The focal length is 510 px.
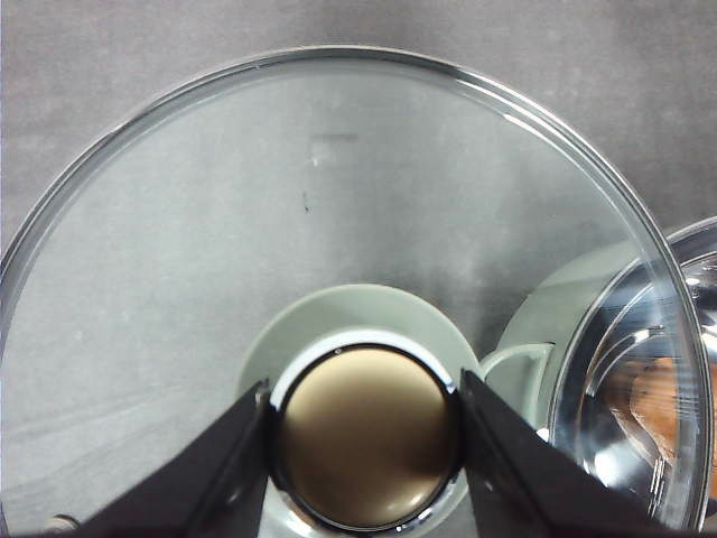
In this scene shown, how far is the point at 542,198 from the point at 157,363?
313 mm

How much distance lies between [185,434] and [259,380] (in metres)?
0.271

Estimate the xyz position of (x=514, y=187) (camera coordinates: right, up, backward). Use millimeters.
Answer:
(109, 62, -393)

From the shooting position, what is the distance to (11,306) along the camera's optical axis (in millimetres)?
168

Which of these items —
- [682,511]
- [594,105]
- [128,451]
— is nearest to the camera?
[682,511]

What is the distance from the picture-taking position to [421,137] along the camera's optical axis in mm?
401

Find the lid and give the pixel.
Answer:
[337, 280]

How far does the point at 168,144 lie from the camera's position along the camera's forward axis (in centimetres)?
40.0

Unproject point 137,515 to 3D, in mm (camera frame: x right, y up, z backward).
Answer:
(-33, -35, -72)

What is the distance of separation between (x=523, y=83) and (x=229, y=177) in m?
0.244

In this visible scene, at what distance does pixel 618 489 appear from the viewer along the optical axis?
0.246 meters

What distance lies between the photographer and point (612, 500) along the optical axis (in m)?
0.076

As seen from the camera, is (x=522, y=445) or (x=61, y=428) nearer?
(x=522, y=445)

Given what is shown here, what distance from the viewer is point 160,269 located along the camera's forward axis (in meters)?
0.384

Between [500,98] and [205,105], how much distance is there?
0.325 feet

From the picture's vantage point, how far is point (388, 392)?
107 mm

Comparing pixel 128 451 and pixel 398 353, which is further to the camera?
pixel 128 451

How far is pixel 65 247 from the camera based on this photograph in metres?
0.387
